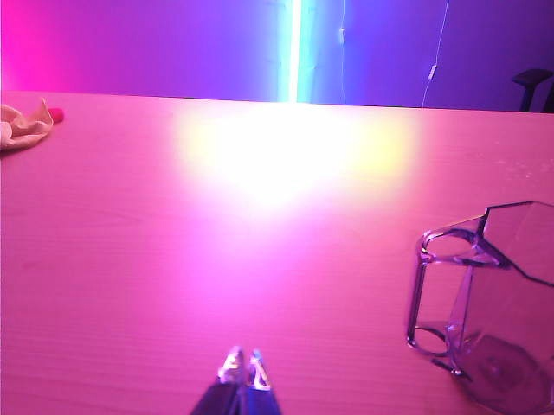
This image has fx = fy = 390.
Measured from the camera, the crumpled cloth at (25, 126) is 21 in away.
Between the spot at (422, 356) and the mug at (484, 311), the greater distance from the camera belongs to the spot at (422, 356).
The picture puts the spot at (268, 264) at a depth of 13 in.
